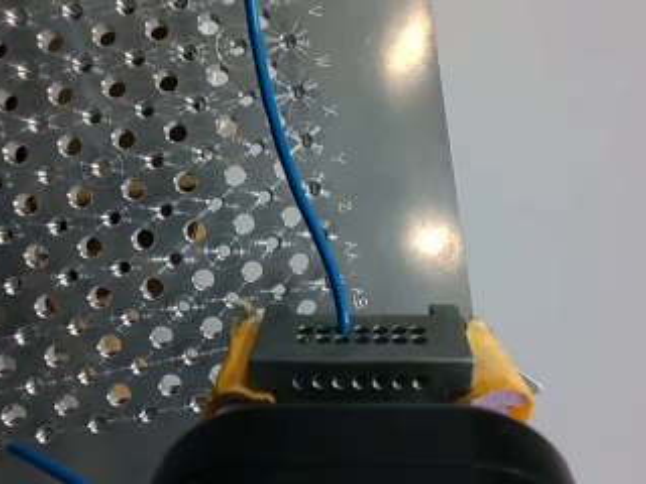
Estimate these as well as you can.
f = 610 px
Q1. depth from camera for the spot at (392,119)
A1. 10.1 inches.

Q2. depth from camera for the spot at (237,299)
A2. 9.9 inches.

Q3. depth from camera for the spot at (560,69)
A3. 11.1 inches.

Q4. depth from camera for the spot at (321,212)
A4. 10.0 inches.

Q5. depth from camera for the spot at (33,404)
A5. 9.6 inches.

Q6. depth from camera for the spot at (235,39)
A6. 9.7 inches.

